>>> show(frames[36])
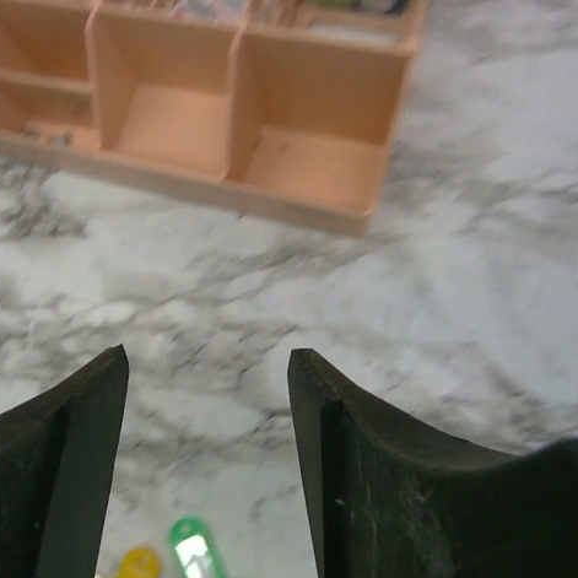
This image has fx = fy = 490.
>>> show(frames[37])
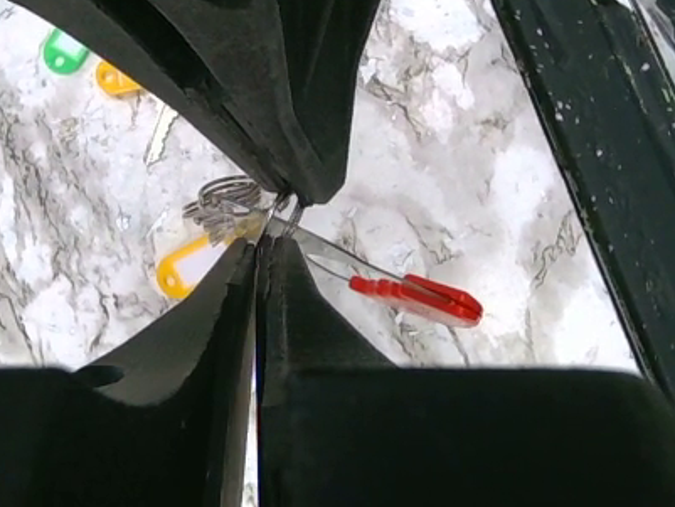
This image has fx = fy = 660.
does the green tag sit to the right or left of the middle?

Left

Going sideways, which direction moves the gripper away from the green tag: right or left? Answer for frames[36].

Right

